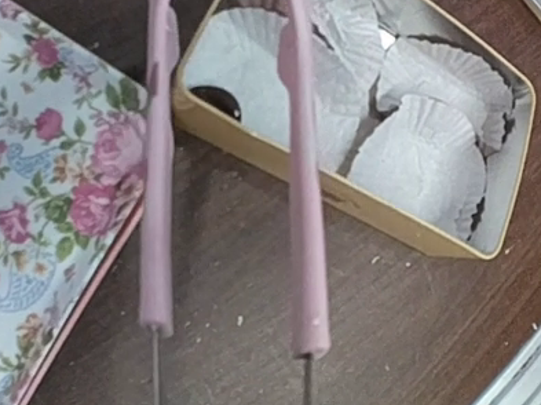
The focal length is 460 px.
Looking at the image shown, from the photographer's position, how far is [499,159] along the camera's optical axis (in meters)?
0.26

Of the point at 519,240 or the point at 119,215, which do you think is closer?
the point at 119,215

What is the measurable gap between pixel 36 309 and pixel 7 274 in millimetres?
22

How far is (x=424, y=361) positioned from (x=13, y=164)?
0.854 feet

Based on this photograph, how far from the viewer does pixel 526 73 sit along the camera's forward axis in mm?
317

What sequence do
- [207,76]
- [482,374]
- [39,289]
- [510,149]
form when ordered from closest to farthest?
[39,289]
[207,76]
[510,149]
[482,374]

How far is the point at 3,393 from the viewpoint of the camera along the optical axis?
0.19 m

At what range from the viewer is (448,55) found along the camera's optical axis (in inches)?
10.17

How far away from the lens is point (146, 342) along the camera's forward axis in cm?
21.9

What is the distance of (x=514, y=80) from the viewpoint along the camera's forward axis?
25.1 cm

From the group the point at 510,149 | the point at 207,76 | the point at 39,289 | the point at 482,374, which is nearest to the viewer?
the point at 39,289

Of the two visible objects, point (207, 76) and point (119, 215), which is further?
point (207, 76)

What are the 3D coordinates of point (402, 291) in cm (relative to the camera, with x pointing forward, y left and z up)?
(26.7, -7.9, -5.3)

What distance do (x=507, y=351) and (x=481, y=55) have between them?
0.20 metres

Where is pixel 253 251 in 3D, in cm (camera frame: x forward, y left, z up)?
(24.0, 0.8, -2.5)

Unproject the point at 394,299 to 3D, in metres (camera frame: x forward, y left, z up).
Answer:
(0.265, -0.074, -0.057)

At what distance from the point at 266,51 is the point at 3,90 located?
0.14 meters

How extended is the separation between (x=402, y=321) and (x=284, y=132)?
0.435 feet

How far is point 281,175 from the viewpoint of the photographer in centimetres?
23.8

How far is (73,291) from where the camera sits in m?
0.19

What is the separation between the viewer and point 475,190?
10.57 inches

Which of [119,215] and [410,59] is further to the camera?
[410,59]

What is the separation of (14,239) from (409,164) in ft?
0.72
